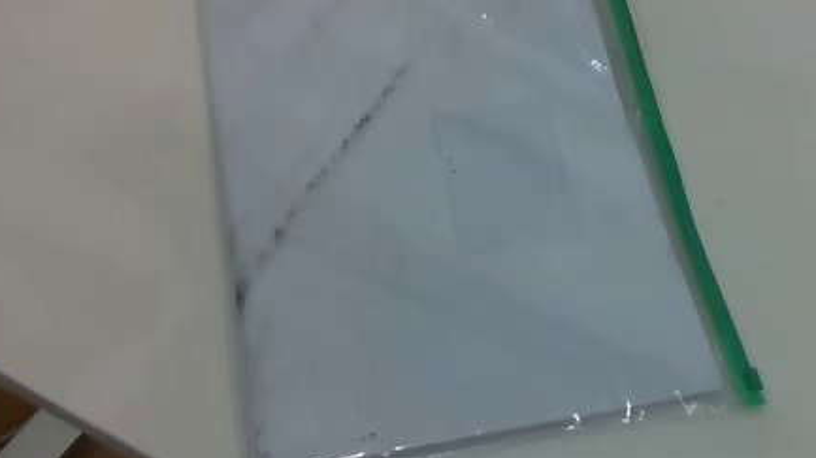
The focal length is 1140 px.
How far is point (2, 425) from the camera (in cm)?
143.7
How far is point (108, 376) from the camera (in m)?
0.530
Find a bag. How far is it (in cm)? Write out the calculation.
Position in the image: (445, 217)
Endpoints: (223, 228), (674, 155)
Apparent size = sqrt((674 - 223)^2 + (228 - 155)^2) = 457 px
Real size ≈ 23.8 cm
Distance from the camera = focal length * real size / apparent size = 1140 * 23.8 / 457 = 59.4 cm
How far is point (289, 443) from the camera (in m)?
0.516
